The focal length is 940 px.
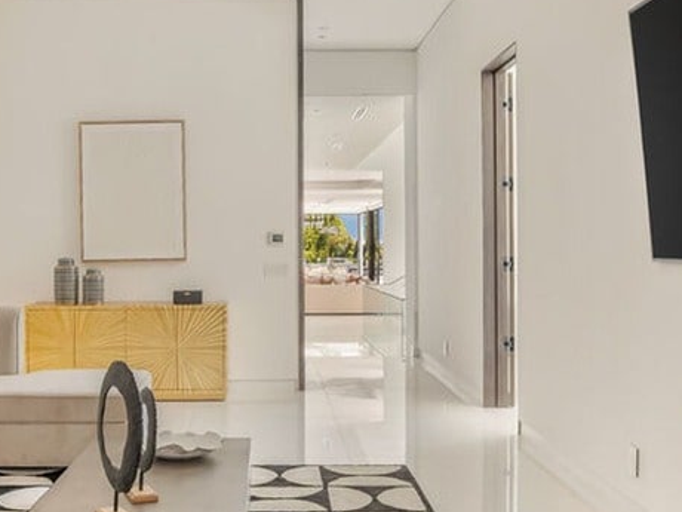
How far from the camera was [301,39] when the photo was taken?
25.3 ft

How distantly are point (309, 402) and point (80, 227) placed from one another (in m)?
2.26

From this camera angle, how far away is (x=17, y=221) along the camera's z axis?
24.1 feet

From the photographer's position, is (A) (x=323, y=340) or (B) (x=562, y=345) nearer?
(B) (x=562, y=345)

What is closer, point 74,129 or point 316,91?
point 74,129

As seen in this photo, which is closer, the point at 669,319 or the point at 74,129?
the point at 669,319

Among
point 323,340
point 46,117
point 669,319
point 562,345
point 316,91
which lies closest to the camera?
point 669,319

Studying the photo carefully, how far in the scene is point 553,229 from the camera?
524 centimetres

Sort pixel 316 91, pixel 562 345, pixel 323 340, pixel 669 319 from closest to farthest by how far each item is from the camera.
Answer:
pixel 669 319, pixel 562 345, pixel 316 91, pixel 323 340

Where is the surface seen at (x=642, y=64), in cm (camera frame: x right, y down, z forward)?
(113, -72, 367)

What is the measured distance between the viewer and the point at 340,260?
26.8 m

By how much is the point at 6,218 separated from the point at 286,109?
2.40 m

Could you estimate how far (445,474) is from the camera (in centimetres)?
496

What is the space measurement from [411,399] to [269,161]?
86.3 inches

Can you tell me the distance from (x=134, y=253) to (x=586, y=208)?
12.8ft

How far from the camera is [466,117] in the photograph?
7388 mm

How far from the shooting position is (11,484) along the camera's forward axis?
4.56 meters

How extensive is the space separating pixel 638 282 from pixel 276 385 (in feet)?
13.2

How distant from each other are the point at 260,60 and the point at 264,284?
1784mm

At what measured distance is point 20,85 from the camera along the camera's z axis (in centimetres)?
734

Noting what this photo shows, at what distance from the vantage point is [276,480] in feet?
15.5

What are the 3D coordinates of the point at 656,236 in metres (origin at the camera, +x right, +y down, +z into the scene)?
(1.19, -0.07, 3.71)

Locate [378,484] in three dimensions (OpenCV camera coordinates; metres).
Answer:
(0.17, 1.12, 4.68)
